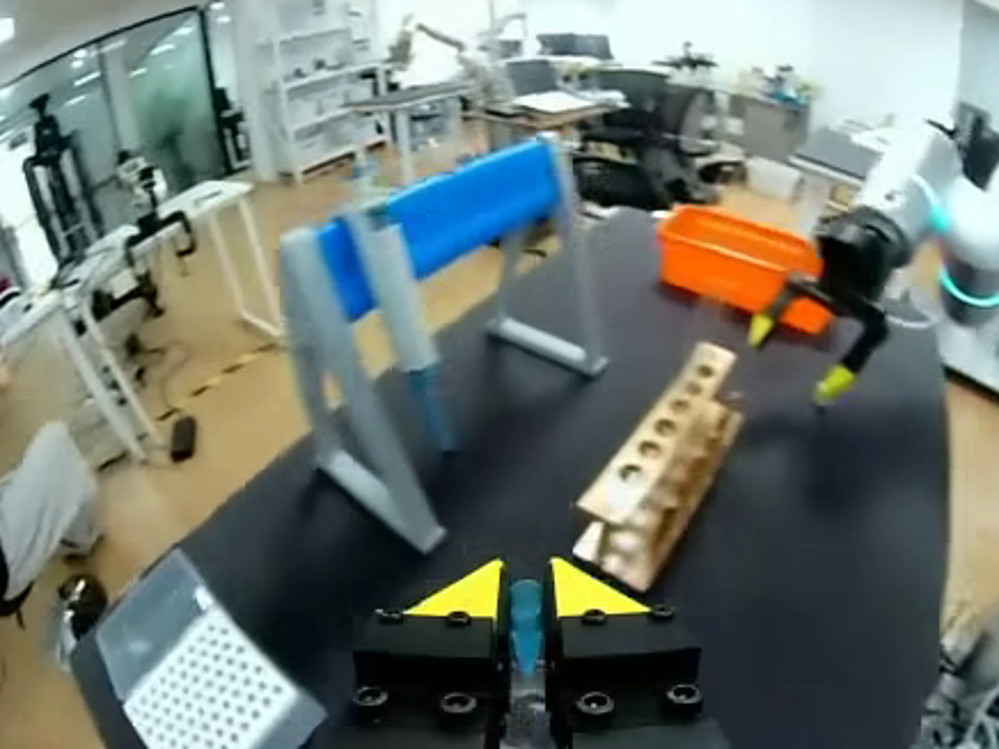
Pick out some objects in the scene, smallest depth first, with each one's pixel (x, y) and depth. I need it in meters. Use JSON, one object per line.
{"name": "wooden test tube rack", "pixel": [642, 502], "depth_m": 0.349}
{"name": "orange plastic bin", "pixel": [709, 253], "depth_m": 0.657}
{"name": "white desk", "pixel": [828, 159], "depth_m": 1.536}
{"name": "black office chair", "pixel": [658, 131], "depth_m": 1.859}
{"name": "computer monitor", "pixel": [525, 76], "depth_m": 2.134}
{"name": "white desk", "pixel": [397, 106], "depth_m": 2.598}
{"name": "computer monitor", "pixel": [596, 46], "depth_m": 4.500}
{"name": "computer monitor", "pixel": [553, 44], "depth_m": 4.696}

